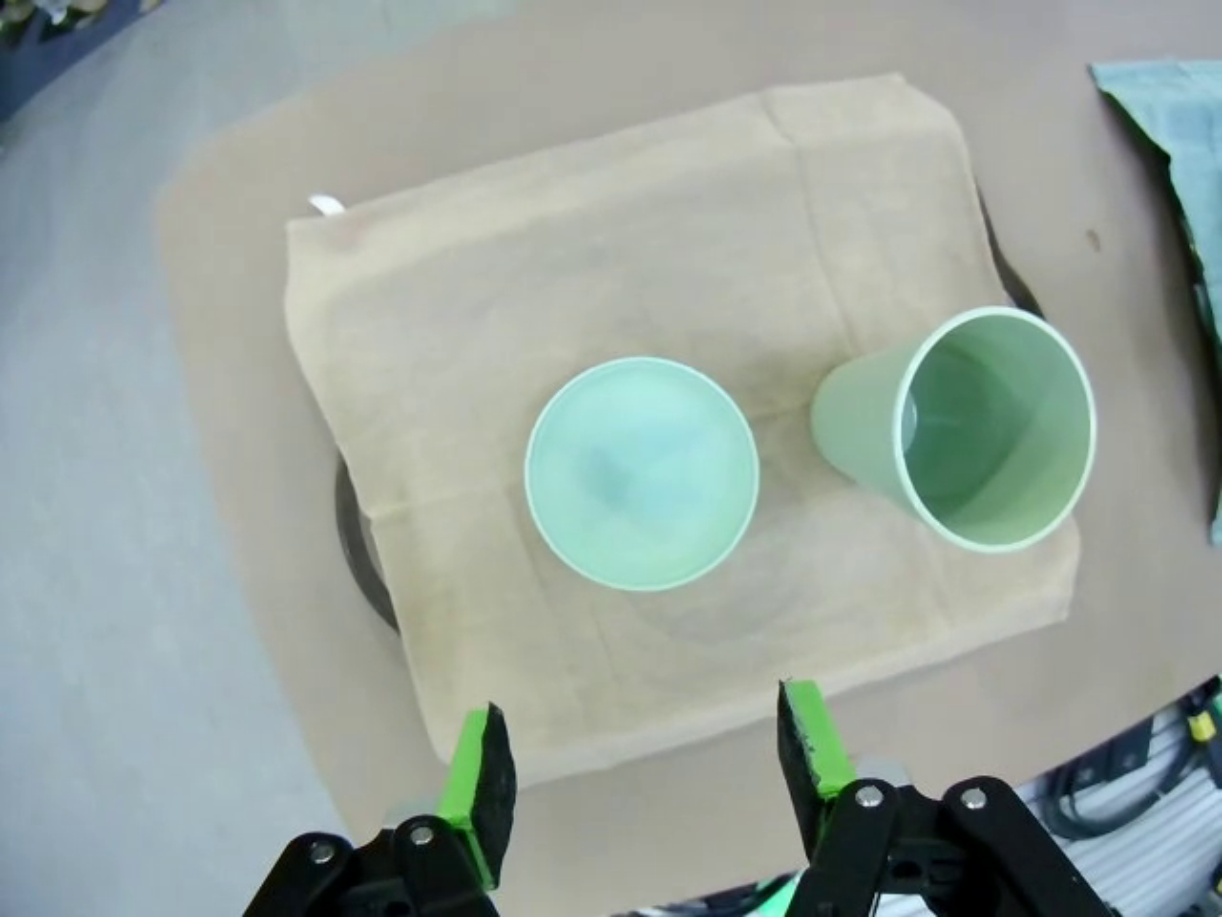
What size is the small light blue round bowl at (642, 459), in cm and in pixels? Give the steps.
True size ≈ 12.3 cm
Edges: (642, 358), (642, 591)
Size in pixels = 591 - 358 = 233 px
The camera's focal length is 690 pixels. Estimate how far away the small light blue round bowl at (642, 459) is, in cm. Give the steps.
Depth = focal length × true size / size in pixels = 690 × 12.3 / 233 = 36.4 cm
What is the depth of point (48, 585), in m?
1.084
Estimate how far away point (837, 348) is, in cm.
39.9
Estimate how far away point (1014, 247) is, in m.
0.402
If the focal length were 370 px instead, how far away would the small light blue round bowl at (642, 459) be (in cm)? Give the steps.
Depth = focal length × true size / size in pixels = 370 × 12.3 / 233 = 19.5 cm
